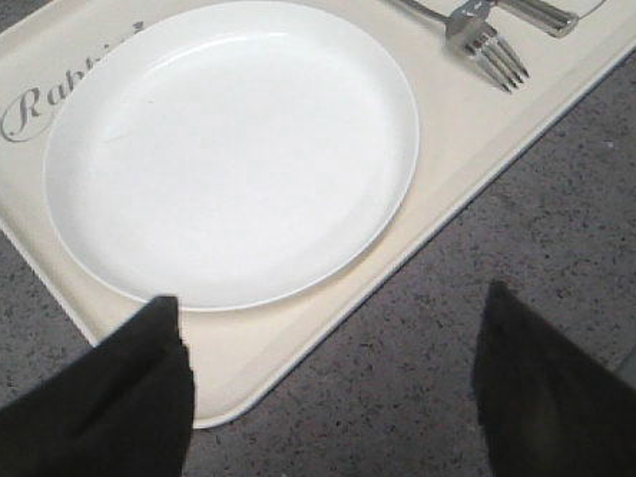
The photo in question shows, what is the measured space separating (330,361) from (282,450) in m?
0.040

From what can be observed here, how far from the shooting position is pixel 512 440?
0.103 meters

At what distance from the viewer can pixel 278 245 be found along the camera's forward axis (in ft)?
1.081

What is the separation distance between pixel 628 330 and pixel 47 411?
0.881 feet

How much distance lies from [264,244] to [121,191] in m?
0.081

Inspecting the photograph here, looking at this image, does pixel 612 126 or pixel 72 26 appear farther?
pixel 72 26

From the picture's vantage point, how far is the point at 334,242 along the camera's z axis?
0.325m

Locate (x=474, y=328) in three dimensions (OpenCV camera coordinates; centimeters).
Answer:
(6.7, 3.9, 30.4)

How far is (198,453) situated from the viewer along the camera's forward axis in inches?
11.54

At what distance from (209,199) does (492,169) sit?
13.8cm

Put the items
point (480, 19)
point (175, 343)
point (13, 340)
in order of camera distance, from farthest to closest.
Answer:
point (480, 19) → point (13, 340) → point (175, 343)

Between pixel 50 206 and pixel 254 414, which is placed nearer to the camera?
pixel 254 414

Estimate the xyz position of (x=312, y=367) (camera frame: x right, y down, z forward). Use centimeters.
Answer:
(-0.2, 5.4, 30.4)

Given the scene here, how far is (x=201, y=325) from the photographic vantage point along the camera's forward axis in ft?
1.042

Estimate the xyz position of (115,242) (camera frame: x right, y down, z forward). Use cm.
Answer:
(-9.6, 0.2, 33.9)

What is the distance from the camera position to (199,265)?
1.081 feet

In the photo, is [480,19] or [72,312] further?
[480,19]

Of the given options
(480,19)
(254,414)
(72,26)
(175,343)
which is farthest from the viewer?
(72,26)

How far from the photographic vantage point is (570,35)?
372mm

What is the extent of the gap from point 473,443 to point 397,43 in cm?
21.4

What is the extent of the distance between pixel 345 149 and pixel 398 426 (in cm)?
13.5

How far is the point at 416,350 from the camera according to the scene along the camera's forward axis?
0.302 meters

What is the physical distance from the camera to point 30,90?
1.300ft
